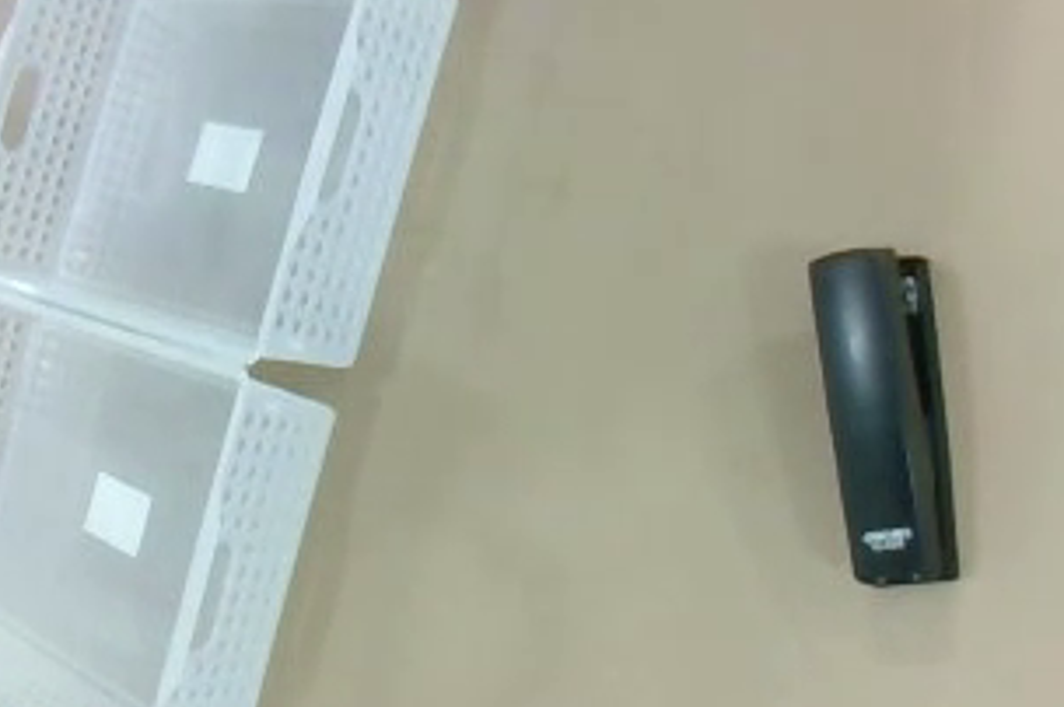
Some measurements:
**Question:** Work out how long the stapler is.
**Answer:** 11.3 cm

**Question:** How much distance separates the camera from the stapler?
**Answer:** 40.5 cm

